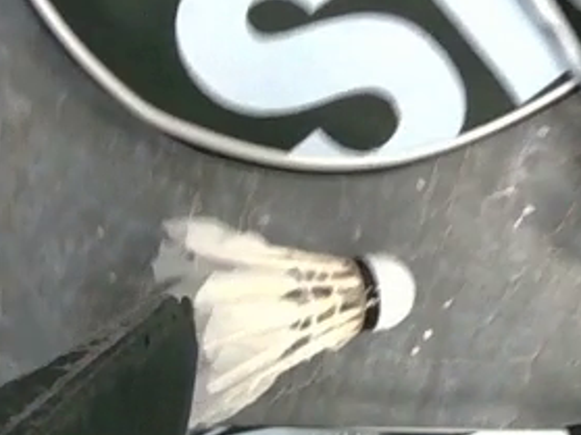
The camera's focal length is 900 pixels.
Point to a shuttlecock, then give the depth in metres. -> [278, 302], 0.278 meters
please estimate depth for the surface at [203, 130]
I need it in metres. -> 0.300 meters
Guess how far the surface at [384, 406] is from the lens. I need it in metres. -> 0.324 meters
